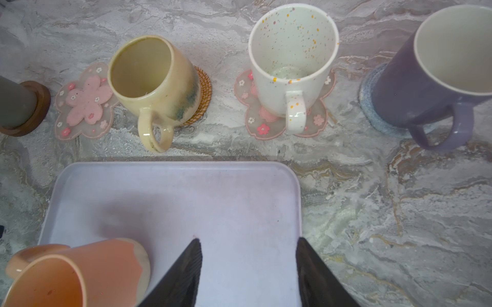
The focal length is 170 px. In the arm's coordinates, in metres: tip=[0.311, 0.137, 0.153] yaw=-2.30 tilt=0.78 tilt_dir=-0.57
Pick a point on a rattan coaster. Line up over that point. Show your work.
Rattan coaster: at (205, 83)
Going straight down, the gripper lands at: (263, 226)
Offset right in the image: about -0.091 m
Offset up in the image: about 0.207 m
Image right, in the arm's axes = (cos(yaw), sin(yaw)) = (cos(-2.30), sin(-2.30)) = (-0.666, -0.746)
Image up, in the arm's axes = (-sin(yaw), cos(yaw)) = (0.746, -0.666)
Move = offset right * image right + offset up * image up = -0.091 * (-0.666, -0.746) + 0.207 * (0.746, -0.666) = (0.215, -0.070) m
New position = tip + move = (0.311, 0.137) + (0.215, -0.070) = (0.526, 0.067) m
Distance to move = sqrt(0.215^2 + (-0.070)^2) = 0.226 m
Lined up to begin with (within 0.02 m)? 0.226 >= 0.02, so no
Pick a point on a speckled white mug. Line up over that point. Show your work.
Speckled white mug: at (293, 46)
Going straight down, the gripper lands at: (263, 226)
Offset right in the image: about 0.047 m
Offset up in the image: about 0.214 m
Image right, in the arm's axes = (cos(yaw), sin(yaw)) = (cos(-2.30), sin(-2.30)) = (-0.666, -0.746)
Image up, in the arm's axes = (-sin(yaw), cos(yaw)) = (0.746, -0.666)
Move = offset right * image right + offset up * image up = 0.047 * (-0.666, -0.746) + 0.214 * (0.746, -0.666) = (0.128, -0.178) m
New position = tip + move = (0.311, 0.137) + (0.128, -0.178) = (0.439, -0.041) m
Distance to move = sqrt(0.128^2 + (-0.178)^2) = 0.219 m
Lined up to begin with (within 0.02 m)? 0.219 >= 0.02, so no
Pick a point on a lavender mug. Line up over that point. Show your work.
Lavender mug: at (434, 81)
Going straight down, the gripper lands at: (263, 226)
Offset right in the image: about 0.156 m
Offset up in the image: about 0.119 m
Image right, in the arm's axes = (cos(yaw), sin(yaw)) = (cos(-2.30), sin(-2.30)) = (-0.666, -0.746)
Image up, in the arm's axes = (-sin(yaw), cos(yaw)) = (0.746, -0.666)
Move = offset right * image right + offset up * image up = 0.156 * (-0.666, -0.746) + 0.119 * (0.746, -0.666) = (-0.015, -0.196) m
New position = tip + move = (0.311, 0.137) + (-0.015, -0.196) = (0.296, -0.059) m
Distance to move = sqrt((-0.015)^2 + (-0.196)^2) = 0.197 m
Lined up to begin with (within 0.02 m)? 0.197 >= 0.02, so no
